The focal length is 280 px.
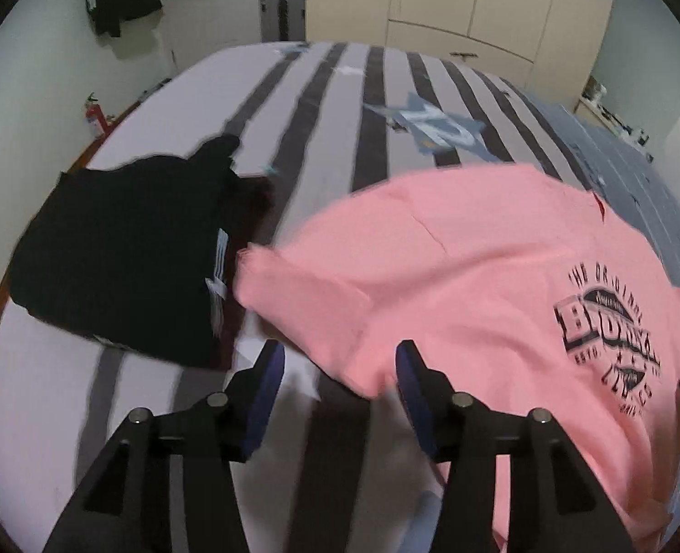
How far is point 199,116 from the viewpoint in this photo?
36.5cm

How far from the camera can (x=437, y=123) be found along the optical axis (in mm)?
369

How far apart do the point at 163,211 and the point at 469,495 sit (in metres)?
0.226

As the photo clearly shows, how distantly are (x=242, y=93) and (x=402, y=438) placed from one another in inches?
21.59

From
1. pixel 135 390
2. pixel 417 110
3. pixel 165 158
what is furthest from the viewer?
pixel 417 110

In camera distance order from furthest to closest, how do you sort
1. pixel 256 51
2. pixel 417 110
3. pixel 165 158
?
1. pixel 256 51
2. pixel 417 110
3. pixel 165 158

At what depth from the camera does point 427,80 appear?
1.553 ft

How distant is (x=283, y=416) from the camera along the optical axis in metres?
0.170

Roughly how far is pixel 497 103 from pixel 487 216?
1.390 ft

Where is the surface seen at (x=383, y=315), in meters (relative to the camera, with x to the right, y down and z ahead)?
(0.031, 0.028, 0.195)

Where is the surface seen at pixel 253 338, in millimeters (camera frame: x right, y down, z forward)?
(-63, 45, 195)

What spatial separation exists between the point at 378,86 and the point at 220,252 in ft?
1.457

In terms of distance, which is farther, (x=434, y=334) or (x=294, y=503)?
(x=434, y=334)

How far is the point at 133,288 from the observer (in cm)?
15.4

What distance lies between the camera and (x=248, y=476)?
0.478ft

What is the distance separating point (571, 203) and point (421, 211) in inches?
10.32

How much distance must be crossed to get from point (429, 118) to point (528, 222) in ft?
0.764

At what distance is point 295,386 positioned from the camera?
0.593ft

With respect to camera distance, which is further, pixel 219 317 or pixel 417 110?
pixel 417 110

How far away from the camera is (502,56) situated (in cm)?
90.1

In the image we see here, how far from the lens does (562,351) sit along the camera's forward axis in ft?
0.593

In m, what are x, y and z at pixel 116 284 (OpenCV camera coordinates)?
(-0.161, 0.007, 0.154)

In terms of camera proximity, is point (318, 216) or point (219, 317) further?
point (318, 216)
